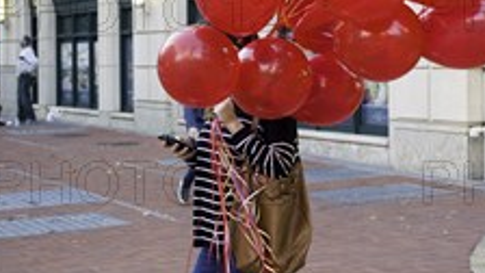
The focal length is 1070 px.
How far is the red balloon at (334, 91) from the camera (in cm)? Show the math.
Edge pixels: (328, 55), (328, 128)
Real size ≈ 27.9 cm
Size in the image = 128 - 55 = 73 px
Distance = focal length × real size / size in the image = 1070 × 27.9 / 73 = 408.9 cm
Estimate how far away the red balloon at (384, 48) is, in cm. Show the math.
Edge pixels: (334, 43), (422, 43)
Real size ≈ 30.9 cm
Size in the image = 422 - 334 = 88 px
Distance = focal length × real size / size in the image = 1070 × 30.9 / 88 = 375.7 cm
